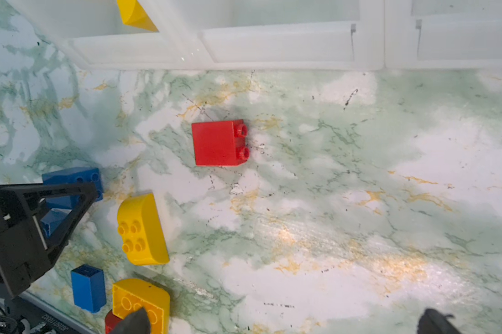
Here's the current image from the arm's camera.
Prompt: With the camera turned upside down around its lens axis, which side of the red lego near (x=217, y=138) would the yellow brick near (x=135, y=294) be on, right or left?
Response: right

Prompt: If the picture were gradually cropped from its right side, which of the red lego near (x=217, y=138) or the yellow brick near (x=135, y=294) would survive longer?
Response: the yellow brick

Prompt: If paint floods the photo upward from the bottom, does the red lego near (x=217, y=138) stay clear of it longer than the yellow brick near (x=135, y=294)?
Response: yes

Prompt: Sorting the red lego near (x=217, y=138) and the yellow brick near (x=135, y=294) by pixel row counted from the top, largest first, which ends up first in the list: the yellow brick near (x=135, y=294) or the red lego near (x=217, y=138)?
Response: the yellow brick

